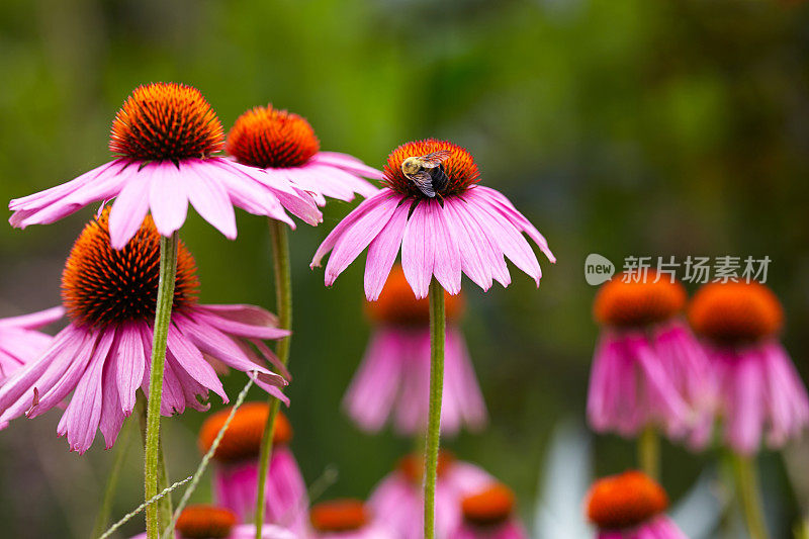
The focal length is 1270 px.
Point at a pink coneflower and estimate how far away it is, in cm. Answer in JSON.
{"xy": [167, 174], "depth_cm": 34.4}
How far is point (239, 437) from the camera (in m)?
0.537
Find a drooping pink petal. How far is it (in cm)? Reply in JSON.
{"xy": [384, 253], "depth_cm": 35.6}
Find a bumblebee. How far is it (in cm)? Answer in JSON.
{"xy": [427, 172], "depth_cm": 37.4}
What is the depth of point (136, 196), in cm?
32.8
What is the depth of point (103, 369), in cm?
35.9
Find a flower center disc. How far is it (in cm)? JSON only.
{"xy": [121, 276], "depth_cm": 37.8}
